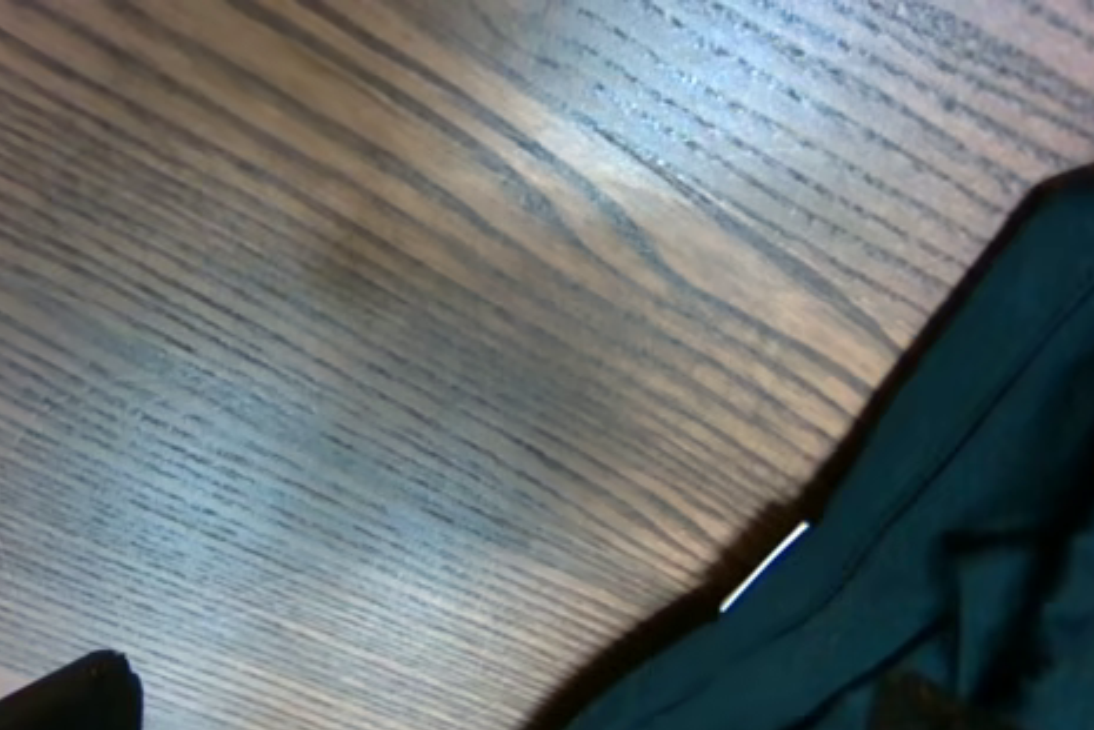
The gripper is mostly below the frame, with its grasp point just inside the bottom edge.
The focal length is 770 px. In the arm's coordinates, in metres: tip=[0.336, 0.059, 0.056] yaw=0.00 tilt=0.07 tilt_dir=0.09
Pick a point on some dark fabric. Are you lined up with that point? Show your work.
Dark fabric: pixel (1024, 561)
Where the gripper would land: (480, 453)
Offset right in the image ~ 0.118 m
Offset up in the image ~ -0.024 m
Image right, in the arm's axes = (cos(yaw), sin(yaw)) = (cos(0.00), sin(0.00)) = (1.000, 0.000)
Image up, in the arm's axes = (-sin(yaw), cos(yaw)) = (0.000, 1.000)
Move = offset right * image right + offset up * image up = 0.118 * (1.000, 0.000) + (-0.024) * (0.000, 1.000) = (0.118, -0.024) m
Goal = tip + move = (0.336, 0.059) + (0.118, -0.024) = (0.454, 0.035) m
Length of the move = sqrt(0.118**2 + (-0.024)**2) = 0.120 m
Lined up (within 0.02 m)? 0.120 >= 0.02, so no
